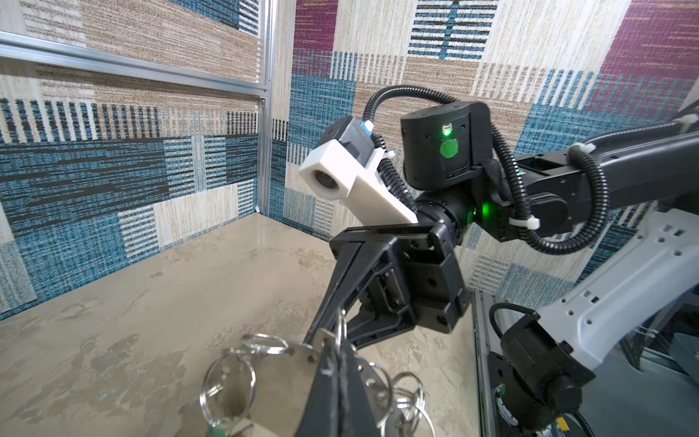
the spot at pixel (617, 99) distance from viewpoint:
46.3 centimeters
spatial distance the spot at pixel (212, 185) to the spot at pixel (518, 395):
78.3 centimeters
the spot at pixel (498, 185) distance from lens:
21.3 centimeters
